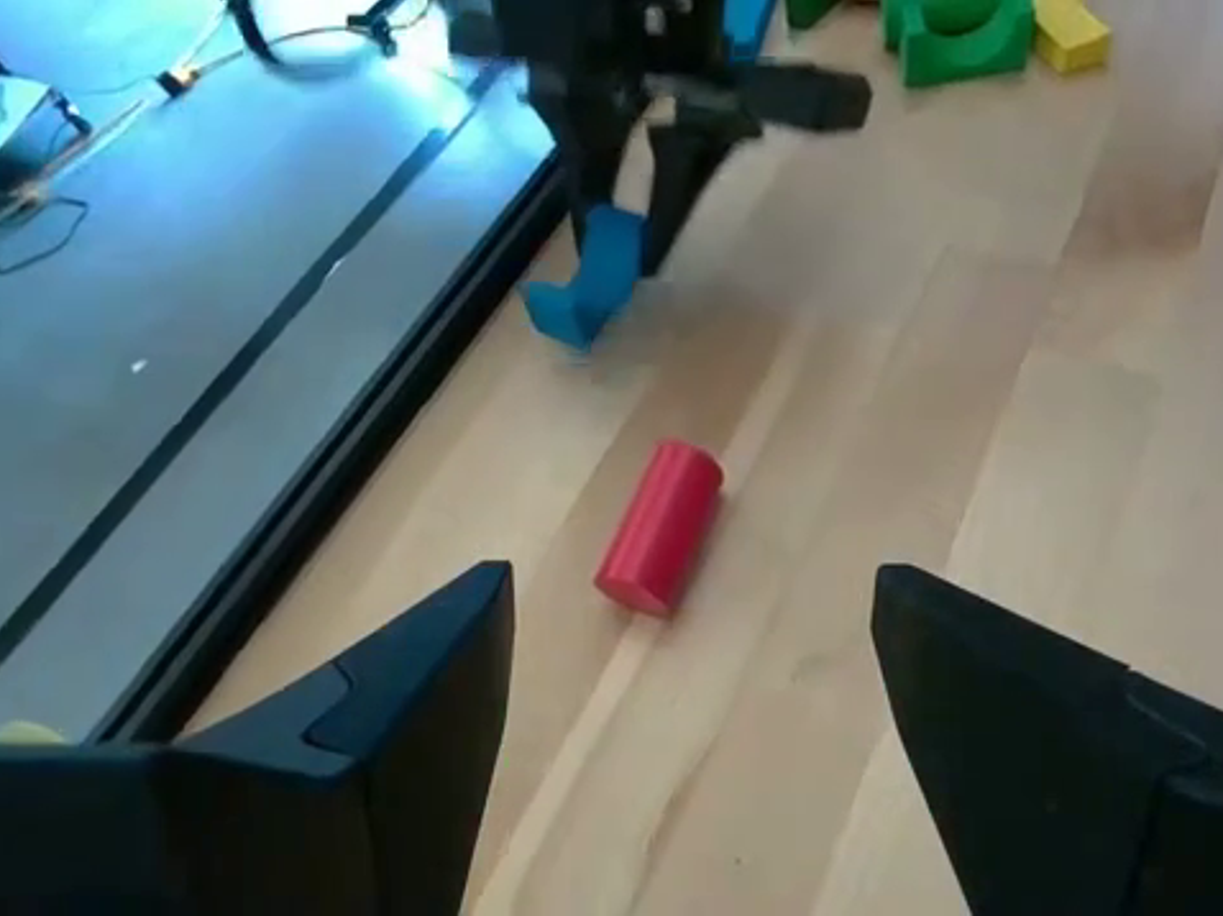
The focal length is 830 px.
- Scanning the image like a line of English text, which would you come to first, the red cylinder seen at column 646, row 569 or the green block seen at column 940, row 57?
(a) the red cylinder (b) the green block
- a
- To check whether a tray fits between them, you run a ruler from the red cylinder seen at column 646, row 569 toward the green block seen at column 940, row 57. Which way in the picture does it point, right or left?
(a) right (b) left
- a
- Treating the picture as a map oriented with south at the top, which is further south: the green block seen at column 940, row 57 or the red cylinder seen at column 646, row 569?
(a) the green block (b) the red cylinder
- a
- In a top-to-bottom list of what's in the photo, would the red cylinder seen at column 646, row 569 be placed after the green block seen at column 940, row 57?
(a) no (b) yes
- b
